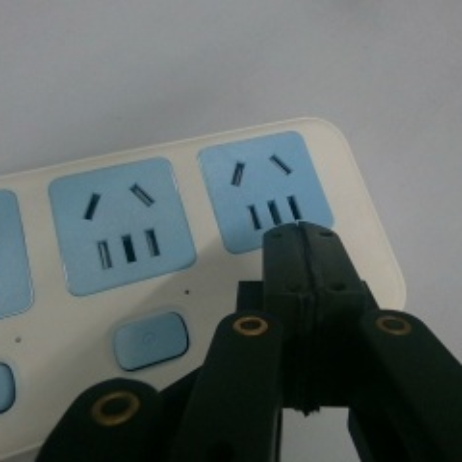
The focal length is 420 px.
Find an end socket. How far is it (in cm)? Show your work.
Position in the image: (268, 189)
Edge pixels: (214, 203), (314, 173)
Size in the image = √((314 − 214)² + (203 − 173)²) = 104 px
Actual size ≈ 3.2 cm
Distance = focal length × actual size / size in the image = 420 × 3.2 / 104 = 12.9 cm
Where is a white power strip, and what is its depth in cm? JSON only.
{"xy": [45, 289], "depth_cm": 10.5}
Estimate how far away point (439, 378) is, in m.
0.059
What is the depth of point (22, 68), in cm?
15.8
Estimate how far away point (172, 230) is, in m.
0.116
